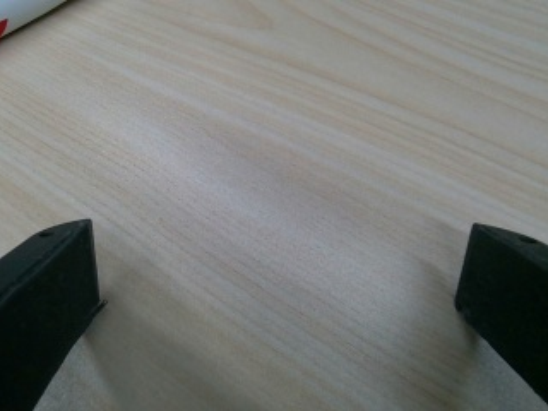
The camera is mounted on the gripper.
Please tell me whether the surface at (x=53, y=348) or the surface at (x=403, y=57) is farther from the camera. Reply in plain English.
The surface at (x=403, y=57) lies farther out.
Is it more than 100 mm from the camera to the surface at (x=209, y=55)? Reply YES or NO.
YES
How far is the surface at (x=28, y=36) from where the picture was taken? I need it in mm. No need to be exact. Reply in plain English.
It's roughly 135 mm from the lens.
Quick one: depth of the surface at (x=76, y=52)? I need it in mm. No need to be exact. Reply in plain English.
I'd say 133 mm.
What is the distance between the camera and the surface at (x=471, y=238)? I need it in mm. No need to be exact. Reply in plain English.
83 mm.
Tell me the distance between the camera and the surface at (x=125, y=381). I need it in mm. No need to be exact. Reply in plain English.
It's roughly 86 mm from the lens.
